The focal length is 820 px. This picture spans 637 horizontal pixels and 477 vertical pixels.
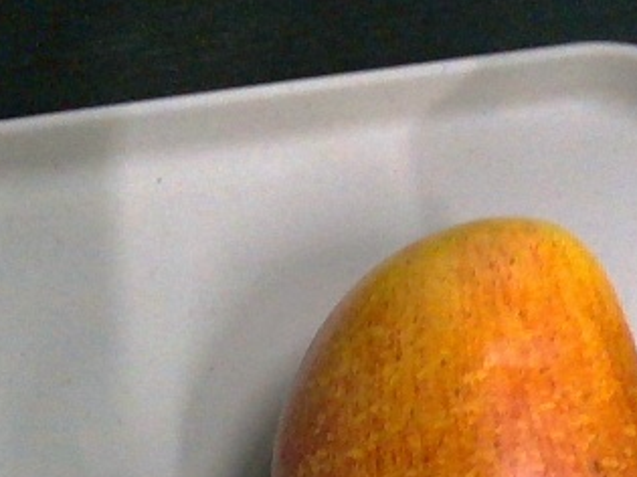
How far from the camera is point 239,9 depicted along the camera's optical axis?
0.19 metres

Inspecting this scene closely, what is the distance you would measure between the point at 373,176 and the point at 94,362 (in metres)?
0.07

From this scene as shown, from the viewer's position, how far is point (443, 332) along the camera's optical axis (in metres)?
0.09

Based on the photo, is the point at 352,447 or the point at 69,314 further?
the point at 69,314

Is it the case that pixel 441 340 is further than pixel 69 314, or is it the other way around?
pixel 69 314

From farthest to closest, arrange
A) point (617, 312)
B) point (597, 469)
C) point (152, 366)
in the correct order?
point (152, 366) > point (617, 312) > point (597, 469)

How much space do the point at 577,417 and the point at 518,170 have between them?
0.279 ft

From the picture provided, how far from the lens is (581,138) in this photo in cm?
16.4

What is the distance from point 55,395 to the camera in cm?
15.4

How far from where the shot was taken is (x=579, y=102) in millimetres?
166

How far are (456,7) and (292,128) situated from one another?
49 millimetres

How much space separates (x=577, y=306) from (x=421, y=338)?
0.02 metres

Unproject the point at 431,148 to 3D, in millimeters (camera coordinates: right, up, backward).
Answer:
(23, 18, -166)

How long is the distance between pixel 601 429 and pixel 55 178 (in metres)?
0.13

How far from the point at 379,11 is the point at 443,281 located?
108 millimetres

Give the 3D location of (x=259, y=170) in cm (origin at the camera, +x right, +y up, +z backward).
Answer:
(-1.1, 1.3, -17.0)

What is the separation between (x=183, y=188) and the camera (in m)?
0.17

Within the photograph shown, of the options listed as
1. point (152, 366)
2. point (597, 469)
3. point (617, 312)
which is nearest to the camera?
point (597, 469)

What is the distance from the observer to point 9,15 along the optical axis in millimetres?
196

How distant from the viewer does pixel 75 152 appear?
17.1cm

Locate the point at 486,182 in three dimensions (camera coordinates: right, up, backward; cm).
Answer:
(3.4, 1.1, -16.2)

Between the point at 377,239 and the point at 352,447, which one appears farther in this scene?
the point at 377,239

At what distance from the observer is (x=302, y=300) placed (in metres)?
0.16
